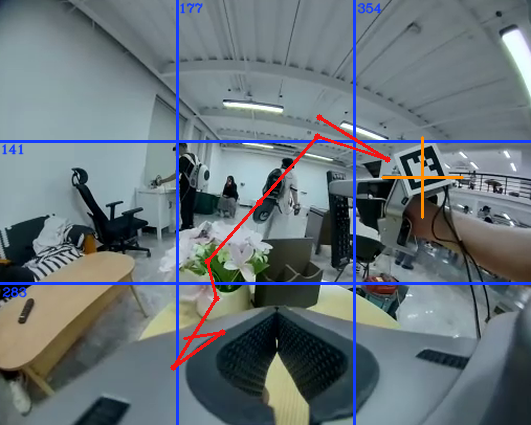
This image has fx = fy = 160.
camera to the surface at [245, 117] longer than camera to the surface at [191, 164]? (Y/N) Y
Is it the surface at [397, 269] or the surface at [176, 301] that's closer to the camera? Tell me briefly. That's the surface at [176, 301].
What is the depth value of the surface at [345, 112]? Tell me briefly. That's 2.93 m.
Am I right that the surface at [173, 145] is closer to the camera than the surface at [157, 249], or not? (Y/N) N
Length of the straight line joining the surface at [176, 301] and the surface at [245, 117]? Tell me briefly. Looks like 4.42 m.
